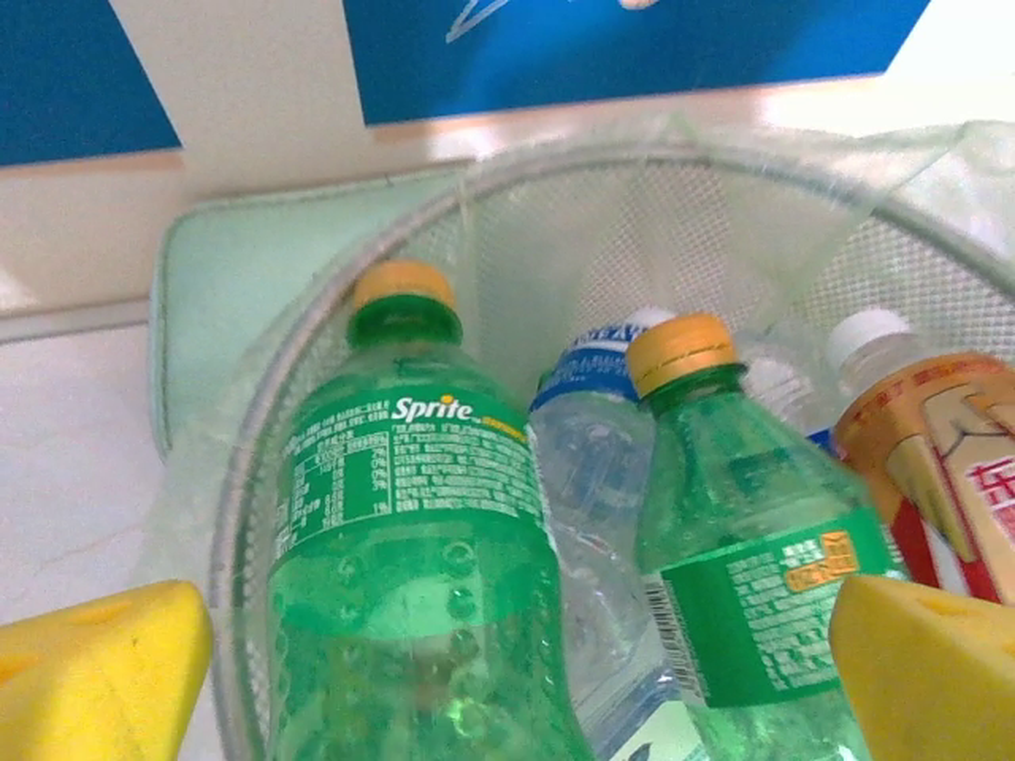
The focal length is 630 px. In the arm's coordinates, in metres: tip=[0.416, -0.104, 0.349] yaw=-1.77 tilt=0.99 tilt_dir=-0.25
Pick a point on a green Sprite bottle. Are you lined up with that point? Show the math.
Green Sprite bottle: pixel (403, 538)
Spot straight below the gripper: (508, 643)
Error right in the picture ≈ -0.021 m
Error up in the picture ≈ 0.017 m
Picture right, in the arm's axes = (cos(yaw), sin(yaw)) = (cos(-1.77), sin(-1.77)) = (-0.198, -0.980)
Picture up, in the arm's axes = (-sin(yaw), cos(yaw)) = (0.980, -0.198)
Move = error right · picture right + error up · picture up = -0.021 · (-0.198, -0.980) + 0.017 · (0.980, -0.198) = (0.021, 0.017) m
New position = tip + move = (0.416, -0.104) + (0.021, 0.017) = (0.437, -0.087) m
Length of the move = √(0.021² + 0.017²) = 0.027 m
Lined up (within 0.02 m)? 0.027 ≥ 0.02, so no
